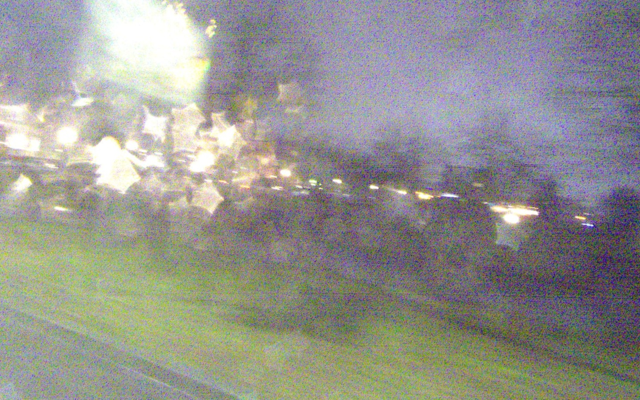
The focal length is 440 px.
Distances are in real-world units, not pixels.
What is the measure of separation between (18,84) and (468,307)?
1377 cm

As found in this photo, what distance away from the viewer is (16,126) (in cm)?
1284

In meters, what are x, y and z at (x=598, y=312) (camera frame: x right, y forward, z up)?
(4.51, 7.63, -1.76)

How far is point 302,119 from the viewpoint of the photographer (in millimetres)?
15863

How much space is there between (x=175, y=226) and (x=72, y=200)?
9.32 m

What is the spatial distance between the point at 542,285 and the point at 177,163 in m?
7.70

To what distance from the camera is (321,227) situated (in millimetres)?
15740

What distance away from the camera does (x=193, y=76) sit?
5.97 metres

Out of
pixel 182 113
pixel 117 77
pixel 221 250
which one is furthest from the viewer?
pixel 221 250

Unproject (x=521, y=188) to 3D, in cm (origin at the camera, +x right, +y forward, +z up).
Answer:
(1559, 3595, 87)

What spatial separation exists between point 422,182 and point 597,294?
3508 centimetres

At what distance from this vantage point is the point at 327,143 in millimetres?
51098

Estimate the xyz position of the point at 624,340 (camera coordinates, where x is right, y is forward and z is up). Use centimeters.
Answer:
(390, 608, -175)

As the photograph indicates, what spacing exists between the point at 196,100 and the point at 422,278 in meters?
5.33

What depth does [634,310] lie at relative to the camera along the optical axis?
26.4 ft

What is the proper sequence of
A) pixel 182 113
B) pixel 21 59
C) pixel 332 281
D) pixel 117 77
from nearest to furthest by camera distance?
1. pixel 117 77
2. pixel 182 113
3. pixel 332 281
4. pixel 21 59

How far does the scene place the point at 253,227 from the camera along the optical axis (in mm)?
13124

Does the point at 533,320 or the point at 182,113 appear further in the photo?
the point at 533,320

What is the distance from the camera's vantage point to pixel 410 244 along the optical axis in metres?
13.4

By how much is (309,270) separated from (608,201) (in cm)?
7358

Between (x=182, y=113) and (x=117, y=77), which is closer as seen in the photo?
(x=117, y=77)

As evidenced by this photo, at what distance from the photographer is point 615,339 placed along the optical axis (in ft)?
19.5

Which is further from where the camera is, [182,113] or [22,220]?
[22,220]
